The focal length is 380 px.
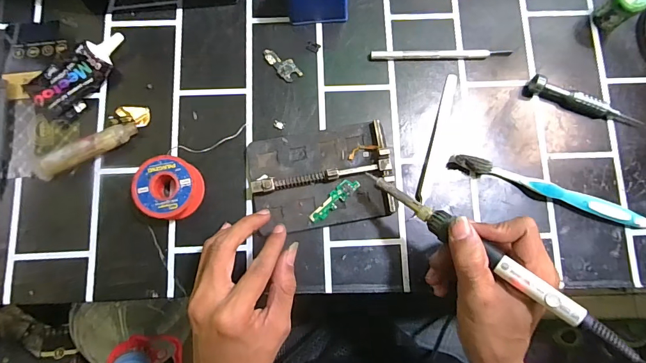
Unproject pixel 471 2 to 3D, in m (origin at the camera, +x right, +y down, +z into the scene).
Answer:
(0.153, -0.186, 0.391)

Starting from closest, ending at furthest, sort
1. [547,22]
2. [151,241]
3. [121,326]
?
[151,241] → [547,22] → [121,326]

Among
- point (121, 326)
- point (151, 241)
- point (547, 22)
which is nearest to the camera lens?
point (151, 241)

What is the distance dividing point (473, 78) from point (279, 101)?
194 mm

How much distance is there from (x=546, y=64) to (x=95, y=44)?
0.442 metres

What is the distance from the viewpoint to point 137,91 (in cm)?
36.7

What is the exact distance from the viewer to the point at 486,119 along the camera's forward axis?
0.367 meters

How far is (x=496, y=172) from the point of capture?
358 millimetres

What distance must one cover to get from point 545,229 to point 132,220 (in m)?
0.382

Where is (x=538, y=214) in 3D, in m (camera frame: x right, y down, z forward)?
(0.203, 0.031, 0.356)

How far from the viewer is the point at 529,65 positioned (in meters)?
0.380

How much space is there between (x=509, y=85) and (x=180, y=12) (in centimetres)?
33.9

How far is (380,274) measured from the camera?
0.341 m

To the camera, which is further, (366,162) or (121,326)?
(121,326)

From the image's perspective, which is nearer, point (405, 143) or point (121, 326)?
point (405, 143)

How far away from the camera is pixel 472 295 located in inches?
10.38

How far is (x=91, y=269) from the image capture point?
1.098 feet

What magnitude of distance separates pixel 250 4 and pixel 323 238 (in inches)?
9.74

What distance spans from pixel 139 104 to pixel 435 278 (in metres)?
0.312

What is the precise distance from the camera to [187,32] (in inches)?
14.89

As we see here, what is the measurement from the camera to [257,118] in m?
0.365

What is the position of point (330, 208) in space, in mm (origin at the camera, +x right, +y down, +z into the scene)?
(7, 25, 343)

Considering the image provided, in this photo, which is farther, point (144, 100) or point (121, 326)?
point (121, 326)
